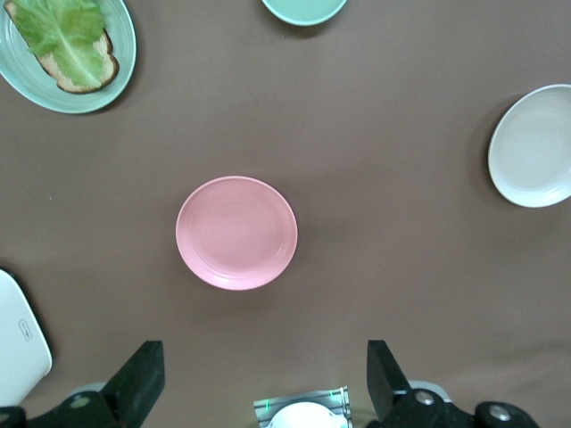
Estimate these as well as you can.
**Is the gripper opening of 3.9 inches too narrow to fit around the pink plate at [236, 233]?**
Yes

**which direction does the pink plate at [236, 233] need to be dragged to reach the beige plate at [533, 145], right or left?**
Right

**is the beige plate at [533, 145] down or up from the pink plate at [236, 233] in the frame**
Up

